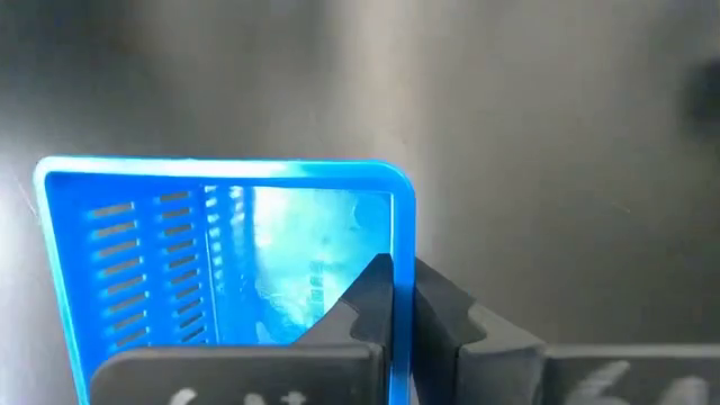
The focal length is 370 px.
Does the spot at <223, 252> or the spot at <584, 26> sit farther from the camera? the spot at <584, 26>
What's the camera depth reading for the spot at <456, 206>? 225mm
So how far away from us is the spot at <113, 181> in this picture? 124mm
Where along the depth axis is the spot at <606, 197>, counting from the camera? 228mm
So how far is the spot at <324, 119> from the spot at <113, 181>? 130mm
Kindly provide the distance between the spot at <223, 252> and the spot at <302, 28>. 155mm
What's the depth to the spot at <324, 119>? 229mm
